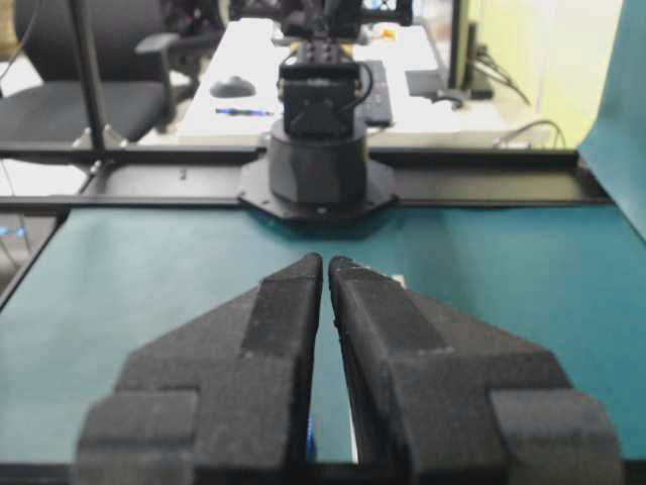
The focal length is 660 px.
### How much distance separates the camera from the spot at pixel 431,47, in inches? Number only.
59.7

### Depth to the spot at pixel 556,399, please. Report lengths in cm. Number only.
8.1

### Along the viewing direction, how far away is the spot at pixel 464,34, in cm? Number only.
117.1

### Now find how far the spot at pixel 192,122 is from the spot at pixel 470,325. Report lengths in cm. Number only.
107.8

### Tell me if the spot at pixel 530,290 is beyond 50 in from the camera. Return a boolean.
false

